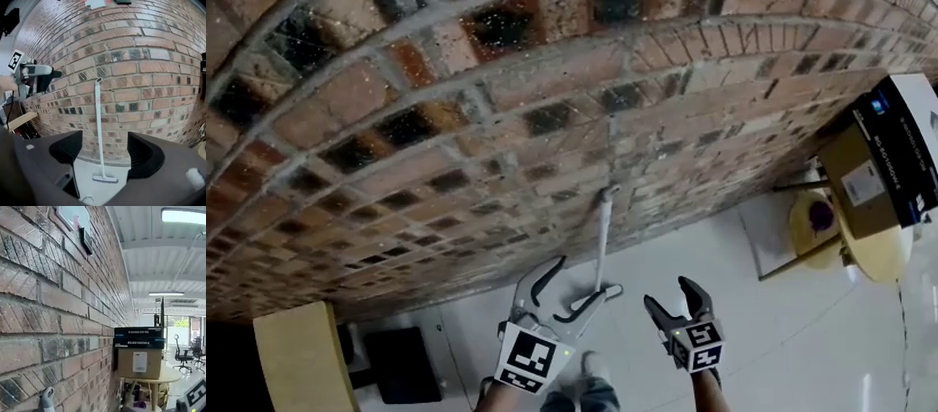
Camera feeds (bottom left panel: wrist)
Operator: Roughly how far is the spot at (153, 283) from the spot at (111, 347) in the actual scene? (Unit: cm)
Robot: approx. 389.5 cm
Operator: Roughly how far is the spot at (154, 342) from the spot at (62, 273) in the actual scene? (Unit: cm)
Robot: approx. 75.4 cm
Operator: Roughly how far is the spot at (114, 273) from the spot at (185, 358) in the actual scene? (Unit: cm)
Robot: approx. 351.9 cm
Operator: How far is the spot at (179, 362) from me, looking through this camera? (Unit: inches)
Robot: approx. 141.2 in
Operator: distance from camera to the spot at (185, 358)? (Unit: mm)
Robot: approx. 3115 mm
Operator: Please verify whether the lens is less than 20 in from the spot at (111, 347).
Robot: no
